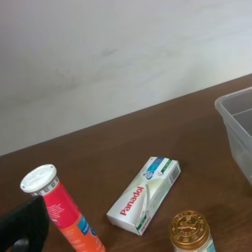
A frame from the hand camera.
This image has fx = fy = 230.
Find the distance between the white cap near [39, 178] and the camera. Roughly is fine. 21cm
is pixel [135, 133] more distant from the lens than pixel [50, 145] No
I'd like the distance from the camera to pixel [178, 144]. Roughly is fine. 42cm
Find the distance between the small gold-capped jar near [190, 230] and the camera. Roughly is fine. 21cm
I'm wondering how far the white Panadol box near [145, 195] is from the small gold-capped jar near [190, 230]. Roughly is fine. 10cm
